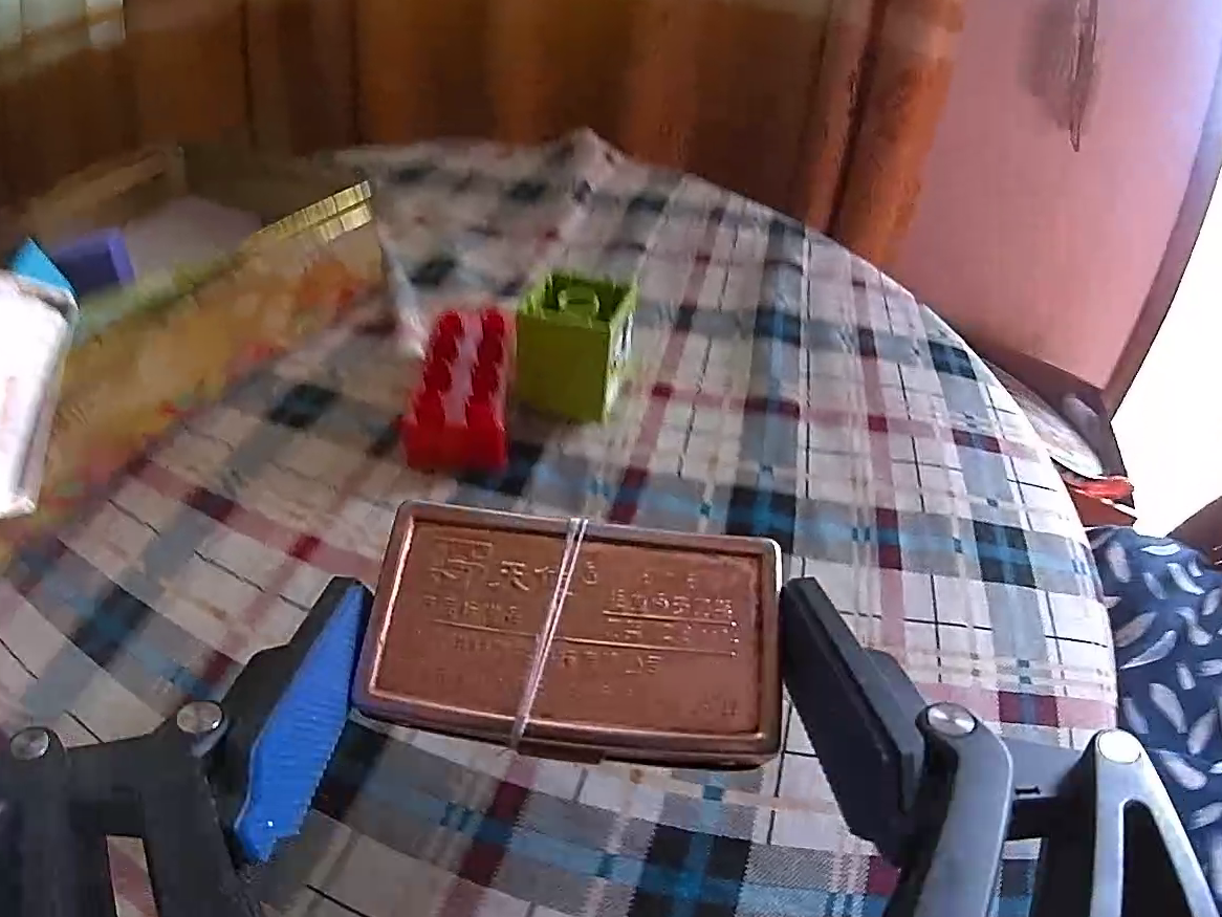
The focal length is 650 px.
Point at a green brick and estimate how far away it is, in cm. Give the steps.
Location: (574, 345)
Edge pixels: (516, 338), (617, 357)
Size in the image = √((617 - 516)² + (357 - 338)²) = 103 px
Real size ≈ 3.3 cm
Depth = focal length · real size / size in the image = 650 · 3.3 / 103 = 20.8 cm
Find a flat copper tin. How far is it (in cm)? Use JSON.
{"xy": [574, 638], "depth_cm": 10.4}
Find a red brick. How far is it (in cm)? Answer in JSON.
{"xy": [459, 387], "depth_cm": 20.5}
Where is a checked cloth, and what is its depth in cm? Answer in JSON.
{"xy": [826, 429], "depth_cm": 21.4}
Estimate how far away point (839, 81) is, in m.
0.500
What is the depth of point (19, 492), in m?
0.083
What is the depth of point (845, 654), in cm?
8.7
